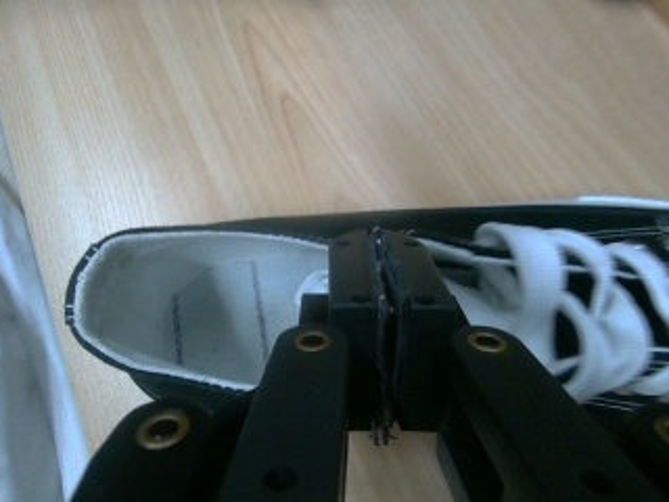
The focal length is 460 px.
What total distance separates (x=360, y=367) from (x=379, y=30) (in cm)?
20.0

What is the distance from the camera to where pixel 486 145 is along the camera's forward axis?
0.209 m

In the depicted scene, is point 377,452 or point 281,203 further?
point 281,203

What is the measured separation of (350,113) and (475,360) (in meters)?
0.166

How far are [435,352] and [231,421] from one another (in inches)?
1.42

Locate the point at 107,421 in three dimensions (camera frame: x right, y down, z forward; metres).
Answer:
(-0.084, 0.063, 0.167)

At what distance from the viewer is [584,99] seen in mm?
218

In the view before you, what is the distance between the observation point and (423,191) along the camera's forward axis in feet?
0.657

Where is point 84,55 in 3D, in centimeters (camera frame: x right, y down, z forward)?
(-12.4, -9.7, 22.3)

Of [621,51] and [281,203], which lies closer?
[281,203]

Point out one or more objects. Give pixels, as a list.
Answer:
- black canvas sneaker [557,304]

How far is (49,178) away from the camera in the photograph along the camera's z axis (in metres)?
0.200

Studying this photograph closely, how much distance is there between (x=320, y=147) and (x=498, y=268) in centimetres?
9.9

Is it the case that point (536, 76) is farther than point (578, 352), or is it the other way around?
point (536, 76)

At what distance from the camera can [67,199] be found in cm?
19.6

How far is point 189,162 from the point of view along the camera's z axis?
0.667ft

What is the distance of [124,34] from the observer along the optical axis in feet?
0.746

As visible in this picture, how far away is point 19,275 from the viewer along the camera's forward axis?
22.0 centimetres
